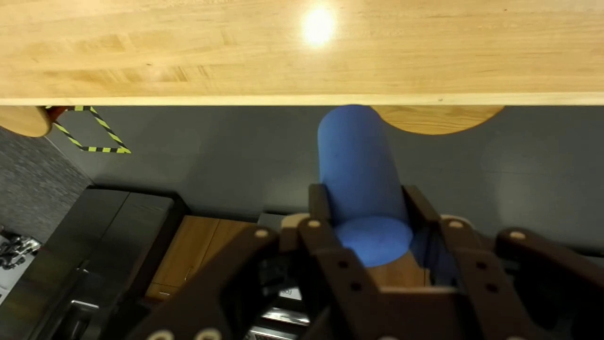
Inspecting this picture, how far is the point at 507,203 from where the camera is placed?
1967 millimetres

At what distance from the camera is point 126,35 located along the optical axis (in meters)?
0.45

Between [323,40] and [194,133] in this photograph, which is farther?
[194,133]

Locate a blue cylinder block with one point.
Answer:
[361, 165]

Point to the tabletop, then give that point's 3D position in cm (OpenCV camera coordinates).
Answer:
[189, 61], at (-15.0, -14.5, 46.0)

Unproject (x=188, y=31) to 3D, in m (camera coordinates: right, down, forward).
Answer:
(-0.140, -0.170, 0.426)

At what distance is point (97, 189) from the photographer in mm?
2970

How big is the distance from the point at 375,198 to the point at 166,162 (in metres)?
2.43

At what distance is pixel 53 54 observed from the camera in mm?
516

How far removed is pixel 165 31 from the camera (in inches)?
17.09

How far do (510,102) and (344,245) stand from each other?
1.150ft

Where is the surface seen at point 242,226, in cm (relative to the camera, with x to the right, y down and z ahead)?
(-47.1, 44.5, 273.4)

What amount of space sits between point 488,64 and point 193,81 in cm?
36.9

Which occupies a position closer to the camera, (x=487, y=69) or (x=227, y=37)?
(x=487, y=69)

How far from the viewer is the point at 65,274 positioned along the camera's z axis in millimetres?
2518

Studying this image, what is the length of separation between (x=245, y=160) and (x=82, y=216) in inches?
65.52

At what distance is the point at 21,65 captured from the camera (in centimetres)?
55.3

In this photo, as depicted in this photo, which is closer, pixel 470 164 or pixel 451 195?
pixel 470 164

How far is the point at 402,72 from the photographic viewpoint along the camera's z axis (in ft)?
1.29
